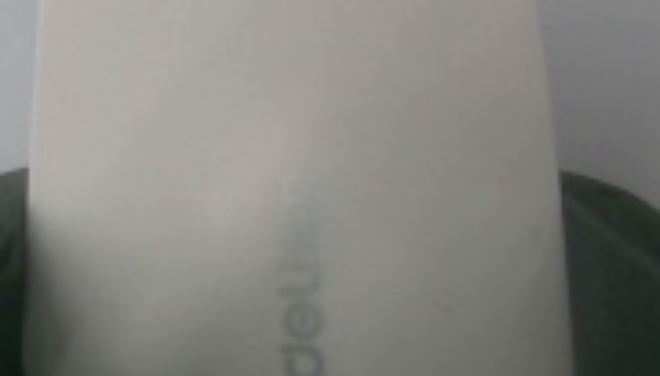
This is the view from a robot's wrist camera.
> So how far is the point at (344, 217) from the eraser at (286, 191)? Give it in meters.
~0.007 m
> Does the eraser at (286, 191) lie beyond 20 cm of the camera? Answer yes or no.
no
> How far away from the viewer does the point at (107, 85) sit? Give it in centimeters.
~8.9 cm
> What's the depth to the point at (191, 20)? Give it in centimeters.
~9.2 cm
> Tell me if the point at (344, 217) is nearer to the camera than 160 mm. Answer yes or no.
yes
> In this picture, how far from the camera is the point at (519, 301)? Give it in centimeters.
~9.1 cm
